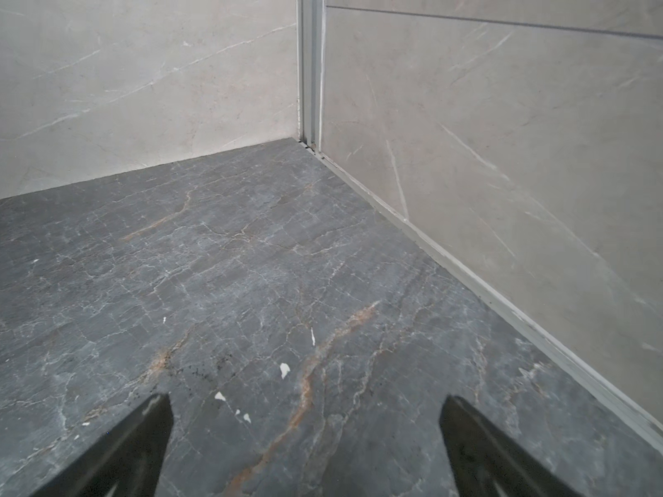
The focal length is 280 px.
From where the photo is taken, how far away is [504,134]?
27.6 centimetres

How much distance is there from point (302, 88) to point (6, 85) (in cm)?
40.5

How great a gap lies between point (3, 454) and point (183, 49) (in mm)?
453

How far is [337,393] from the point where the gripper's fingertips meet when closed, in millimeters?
113

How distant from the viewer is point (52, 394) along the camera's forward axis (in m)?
0.180

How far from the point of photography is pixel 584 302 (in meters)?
0.259

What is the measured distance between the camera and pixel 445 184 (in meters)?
0.349

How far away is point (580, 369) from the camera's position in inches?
9.46

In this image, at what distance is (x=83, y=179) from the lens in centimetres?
40.2

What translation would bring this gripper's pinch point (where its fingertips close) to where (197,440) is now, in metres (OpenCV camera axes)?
(-0.079, 0.063, 0.075)

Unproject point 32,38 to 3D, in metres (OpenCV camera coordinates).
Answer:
(-0.358, -0.235, 0.306)

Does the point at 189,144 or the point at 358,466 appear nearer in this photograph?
the point at 358,466

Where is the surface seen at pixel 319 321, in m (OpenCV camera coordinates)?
(-0.012, 0.059, 0.239)

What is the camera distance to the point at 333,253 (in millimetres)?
301

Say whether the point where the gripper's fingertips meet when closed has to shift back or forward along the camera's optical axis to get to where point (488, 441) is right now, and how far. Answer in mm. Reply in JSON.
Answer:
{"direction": "back", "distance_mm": 17}

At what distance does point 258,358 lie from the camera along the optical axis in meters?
0.211

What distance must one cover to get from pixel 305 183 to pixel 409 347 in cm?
26.1

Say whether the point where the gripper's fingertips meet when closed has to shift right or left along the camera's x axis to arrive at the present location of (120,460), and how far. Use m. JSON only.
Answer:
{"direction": "left", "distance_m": 0.043}

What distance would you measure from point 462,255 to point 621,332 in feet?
0.470

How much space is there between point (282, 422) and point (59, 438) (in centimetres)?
14.1

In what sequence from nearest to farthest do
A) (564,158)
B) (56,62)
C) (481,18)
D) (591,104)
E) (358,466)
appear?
(358,466) < (591,104) < (564,158) < (481,18) < (56,62)

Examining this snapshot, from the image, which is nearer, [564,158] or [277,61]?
[564,158]

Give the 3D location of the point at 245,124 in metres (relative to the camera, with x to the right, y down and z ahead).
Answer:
(-0.157, -0.208, 0.492)

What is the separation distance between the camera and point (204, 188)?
1.246 feet

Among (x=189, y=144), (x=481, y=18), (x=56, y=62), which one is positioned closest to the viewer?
(x=481, y=18)

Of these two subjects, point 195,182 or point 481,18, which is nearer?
point 481,18

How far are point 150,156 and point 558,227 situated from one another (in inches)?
21.31
